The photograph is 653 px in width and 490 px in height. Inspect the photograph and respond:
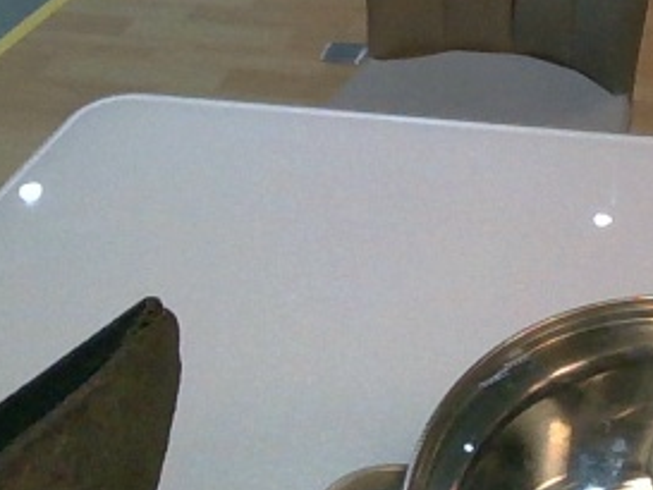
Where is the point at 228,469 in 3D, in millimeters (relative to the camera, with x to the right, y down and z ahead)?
(-52, 123, 562)

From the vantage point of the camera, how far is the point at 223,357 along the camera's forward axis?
639mm

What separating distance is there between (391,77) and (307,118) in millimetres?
710

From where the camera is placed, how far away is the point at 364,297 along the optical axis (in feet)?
2.220

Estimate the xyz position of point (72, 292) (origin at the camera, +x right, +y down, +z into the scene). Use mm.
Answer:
(-172, 31, 704)

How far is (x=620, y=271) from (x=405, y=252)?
15.9 cm

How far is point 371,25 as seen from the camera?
5.230 feet

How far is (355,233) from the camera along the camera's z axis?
2.422 feet

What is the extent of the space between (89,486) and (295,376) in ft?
1.752

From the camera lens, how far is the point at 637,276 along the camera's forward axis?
0.669 meters

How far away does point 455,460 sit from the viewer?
1.234ft

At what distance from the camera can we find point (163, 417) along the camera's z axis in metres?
0.103

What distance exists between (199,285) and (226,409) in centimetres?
12.6

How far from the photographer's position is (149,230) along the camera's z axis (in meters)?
0.760

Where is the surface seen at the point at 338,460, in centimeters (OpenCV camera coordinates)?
(0.9, 12.0, 55.8)

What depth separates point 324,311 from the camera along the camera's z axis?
666mm

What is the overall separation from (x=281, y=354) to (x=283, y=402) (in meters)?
0.044
